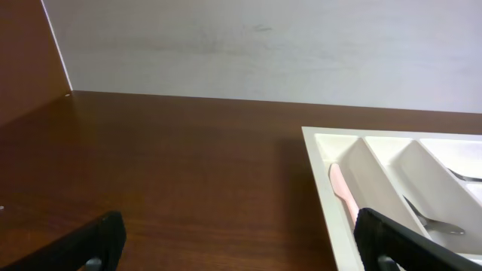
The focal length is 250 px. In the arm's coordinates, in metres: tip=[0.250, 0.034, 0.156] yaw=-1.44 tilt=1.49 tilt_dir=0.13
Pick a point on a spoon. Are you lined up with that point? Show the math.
Spoon: pixel (435, 225)
Where the gripper would land if it went straight down: below the picture
Offset right in the picture ~ 0.242 m
Offset up in the picture ~ 0.137 m
Picture right, in the arm's axes = (cos(yaw), sin(yaw)) = (cos(-1.44), sin(-1.44)) = (0.130, -0.991)
Picture up, in the arm's axes = (-sin(yaw), cos(yaw)) = (0.991, 0.130)
Move = offset right * picture right + offset up * picture up = 0.242 * (0.130, -0.991) + 0.137 * (0.991, 0.130) = (0.167, -0.222) m
Goal = tip + move = (0.250, 0.034) + (0.167, -0.222) = (0.417, -0.188) m
Distance to move = sqrt(0.167**2 + (-0.222)**2) = 0.278 m
Lined up (within 0.02 m)? 0.278 >= 0.02, so no
